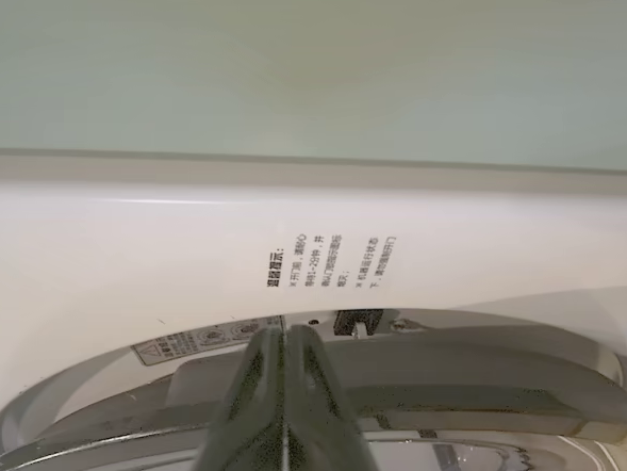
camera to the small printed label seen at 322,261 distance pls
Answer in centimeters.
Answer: 18.3
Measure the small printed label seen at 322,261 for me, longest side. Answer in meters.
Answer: 0.044
